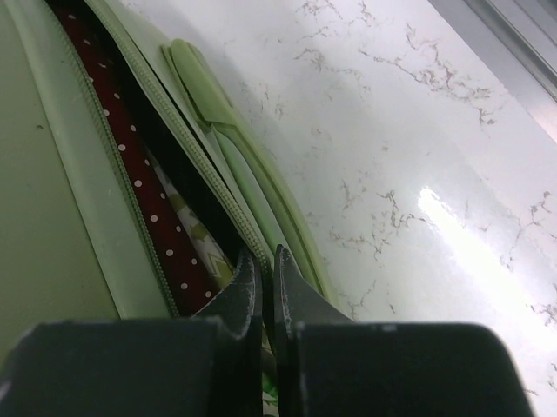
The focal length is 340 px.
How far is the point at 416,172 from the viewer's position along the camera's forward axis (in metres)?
0.213

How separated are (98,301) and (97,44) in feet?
0.377

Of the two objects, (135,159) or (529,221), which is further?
(529,221)

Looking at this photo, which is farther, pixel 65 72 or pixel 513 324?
pixel 513 324

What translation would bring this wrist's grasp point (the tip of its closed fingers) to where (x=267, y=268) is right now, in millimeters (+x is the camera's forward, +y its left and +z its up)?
(-30, 1, 0)

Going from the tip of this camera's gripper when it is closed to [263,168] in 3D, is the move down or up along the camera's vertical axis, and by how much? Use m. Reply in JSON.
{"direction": "up", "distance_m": 0.040}

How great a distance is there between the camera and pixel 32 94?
0.131 m

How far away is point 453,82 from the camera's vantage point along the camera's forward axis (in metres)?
0.200

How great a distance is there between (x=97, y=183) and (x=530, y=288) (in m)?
0.238

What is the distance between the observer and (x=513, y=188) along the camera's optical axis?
0.197 m

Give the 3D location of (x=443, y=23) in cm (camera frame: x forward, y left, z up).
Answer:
(19.8, -9.8, 10.9)

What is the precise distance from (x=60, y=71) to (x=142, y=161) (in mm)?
48

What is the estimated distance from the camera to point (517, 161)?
194mm

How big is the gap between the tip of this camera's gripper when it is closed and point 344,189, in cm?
9.9

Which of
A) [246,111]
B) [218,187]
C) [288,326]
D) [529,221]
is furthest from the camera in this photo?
[246,111]

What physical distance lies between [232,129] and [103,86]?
59mm

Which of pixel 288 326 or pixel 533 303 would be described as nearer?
pixel 288 326

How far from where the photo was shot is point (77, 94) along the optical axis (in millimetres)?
138

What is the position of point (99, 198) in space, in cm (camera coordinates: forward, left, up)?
(12.8, 6.7, 0.4)

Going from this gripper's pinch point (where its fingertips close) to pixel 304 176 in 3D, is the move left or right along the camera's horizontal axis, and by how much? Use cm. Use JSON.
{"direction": "right", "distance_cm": 2.1}

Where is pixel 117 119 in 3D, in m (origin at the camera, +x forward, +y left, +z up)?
(0.144, 0.068, 0.038)

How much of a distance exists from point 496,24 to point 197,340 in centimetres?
24.7

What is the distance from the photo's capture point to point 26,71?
13.2cm

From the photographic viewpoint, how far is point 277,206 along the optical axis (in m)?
0.158

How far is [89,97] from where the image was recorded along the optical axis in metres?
0.140

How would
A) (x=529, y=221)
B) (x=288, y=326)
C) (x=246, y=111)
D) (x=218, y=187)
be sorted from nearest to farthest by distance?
(x=288, y=326), (x=218, y=187), (x=529, y=221), (x=246, y=111)

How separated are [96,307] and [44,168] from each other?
55mm
